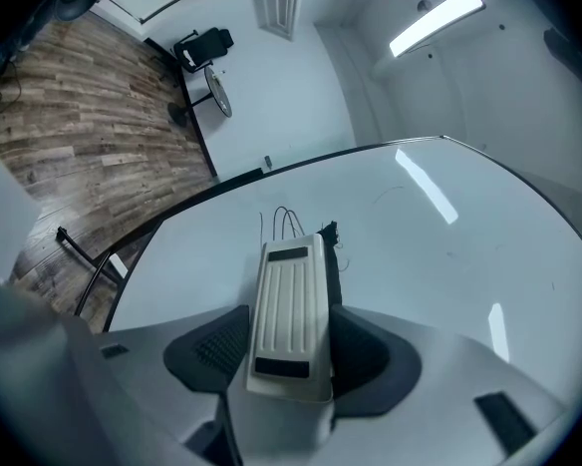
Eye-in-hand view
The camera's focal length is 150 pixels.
The spot at pixel (266, 263) vs the spot at pixel (324, 132): is the first one farther from the camera?
(a) No
(b) Yes
Answer: (a) No
Please verify whether the lens is less than 4m from the spot at pixel (273, 103).
(a) No
(b) Yes
Answer: (b) Yes
Checking: how far is the spot at pixel (235, 102) from my camera right now?
(a) 1.02m
(b) 1.74m
Answer: (b) 1.74m
Let me know the depth of the spot at pixel (194, 200).
(a) 0.18m
(b) 0.34m
(c) 0.66m
(d) 1.25m
Answer: (b) 0.34m
What is the distance between the spot at pixel (324, 132) and the spot at pixel (324, 109), measured point to point?
(a) 0.77m
(b) 1.64m
(c) 0.36m
(d) 0.17m
Answer: (c) 0.36m
1.1m — is the spot at pixel (324, 109) closer than that to the camera?
(a) Yes
(b) No
Answer: (b) No
How much distance lies between the spot at pixel (235, 102) and the spot at pixel (328, 311), point to point?
(a) 4.23m
(b) 1.72m
(c) 2.70m
Answer: (c) 2.70m
